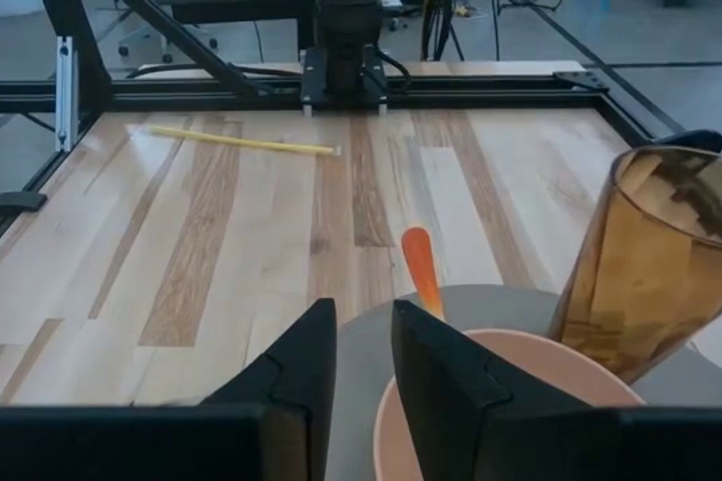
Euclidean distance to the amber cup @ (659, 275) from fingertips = 7.6 inches
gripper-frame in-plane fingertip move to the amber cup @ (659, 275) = right by 6.3 inches; down by 1.4 inches
